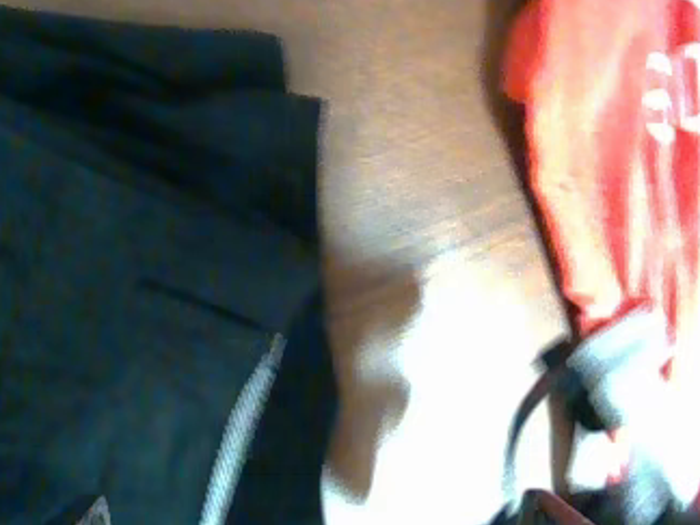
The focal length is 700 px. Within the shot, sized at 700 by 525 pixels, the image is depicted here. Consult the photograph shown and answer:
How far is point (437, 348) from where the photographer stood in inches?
13.92

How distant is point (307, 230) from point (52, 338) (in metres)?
0.114

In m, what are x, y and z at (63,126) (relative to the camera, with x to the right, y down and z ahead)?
(-0.104, -0.049, 0.251)

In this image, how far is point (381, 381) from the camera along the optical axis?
1.107 ft

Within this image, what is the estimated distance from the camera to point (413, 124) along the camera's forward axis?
1.087ft

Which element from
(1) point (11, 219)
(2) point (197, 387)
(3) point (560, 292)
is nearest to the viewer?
(1) point (11, 219)

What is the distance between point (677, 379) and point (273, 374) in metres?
0.239

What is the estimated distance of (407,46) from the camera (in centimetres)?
32.5

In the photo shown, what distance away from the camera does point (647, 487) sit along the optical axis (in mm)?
264

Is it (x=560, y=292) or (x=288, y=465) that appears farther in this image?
(x=560, y=292)

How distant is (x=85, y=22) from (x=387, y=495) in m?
0.252

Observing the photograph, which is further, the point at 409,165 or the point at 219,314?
the point at 409,165

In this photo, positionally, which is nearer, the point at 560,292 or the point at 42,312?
the point at 42,312

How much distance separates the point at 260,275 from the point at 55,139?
9.8cm

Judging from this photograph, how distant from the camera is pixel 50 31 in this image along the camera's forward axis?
24.7cm

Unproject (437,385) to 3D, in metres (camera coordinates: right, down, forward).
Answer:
(0.044, 0.062, 0.356)

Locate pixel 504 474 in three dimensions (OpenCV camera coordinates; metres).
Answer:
(0.085, 0.117, 0.387)

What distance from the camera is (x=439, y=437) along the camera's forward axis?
361 mm

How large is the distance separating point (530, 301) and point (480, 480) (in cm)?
10.0

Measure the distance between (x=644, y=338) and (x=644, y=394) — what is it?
0.031 m

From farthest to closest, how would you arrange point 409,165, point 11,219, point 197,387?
point 409,165 > point 197,387 > point 11,219

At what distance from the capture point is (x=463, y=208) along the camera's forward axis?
352 mm

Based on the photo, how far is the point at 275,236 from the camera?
11.83 inches
